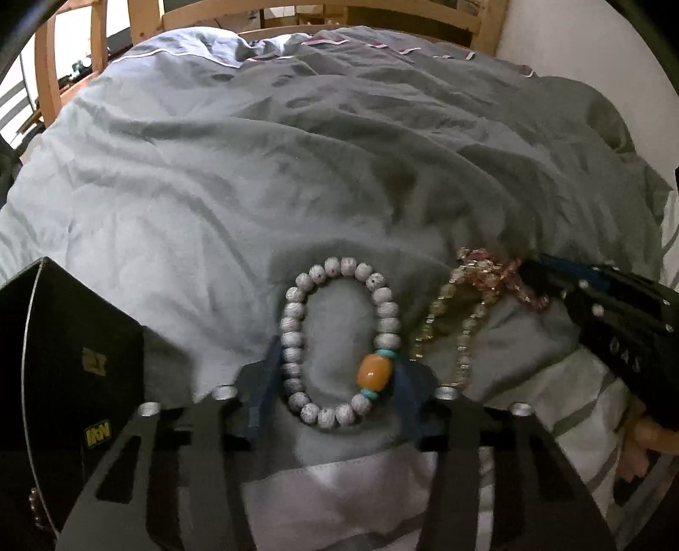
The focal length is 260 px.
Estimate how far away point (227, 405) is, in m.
0.07
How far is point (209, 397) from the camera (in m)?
0.07
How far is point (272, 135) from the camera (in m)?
0.15
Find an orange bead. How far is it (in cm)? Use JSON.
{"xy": [374, 372], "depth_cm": 9.6}
